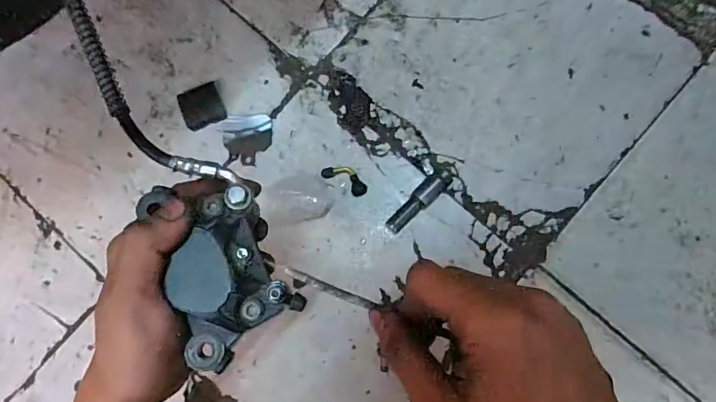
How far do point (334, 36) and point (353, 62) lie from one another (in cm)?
3.7

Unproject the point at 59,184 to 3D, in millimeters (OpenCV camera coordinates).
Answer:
(-324, -18, 482)

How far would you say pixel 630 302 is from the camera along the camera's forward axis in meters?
0.437

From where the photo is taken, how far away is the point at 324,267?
45.2 cm

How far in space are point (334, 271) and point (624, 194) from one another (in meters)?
0.305

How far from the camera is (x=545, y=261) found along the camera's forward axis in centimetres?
44.7

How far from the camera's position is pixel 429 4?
48.1 cm

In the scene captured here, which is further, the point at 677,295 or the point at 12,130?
the point at 12,130

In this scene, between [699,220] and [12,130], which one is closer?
[699,220]

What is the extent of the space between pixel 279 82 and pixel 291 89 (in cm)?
1.6

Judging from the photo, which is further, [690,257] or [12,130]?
[12,130]

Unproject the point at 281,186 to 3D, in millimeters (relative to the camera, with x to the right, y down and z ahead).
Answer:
(-79, -15, 460)

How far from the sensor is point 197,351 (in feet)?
0.782

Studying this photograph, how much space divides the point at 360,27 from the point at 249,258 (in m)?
0.326

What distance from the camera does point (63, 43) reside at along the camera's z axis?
0.493 meters

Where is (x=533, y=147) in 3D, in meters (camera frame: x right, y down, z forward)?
(0.182, -0.055, 0.460)

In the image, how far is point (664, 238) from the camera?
1.458 feet

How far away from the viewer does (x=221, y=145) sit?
47.3 cm

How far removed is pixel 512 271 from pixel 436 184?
117 mm

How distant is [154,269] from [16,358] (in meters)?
0.362

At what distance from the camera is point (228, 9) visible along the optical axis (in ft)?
1.615
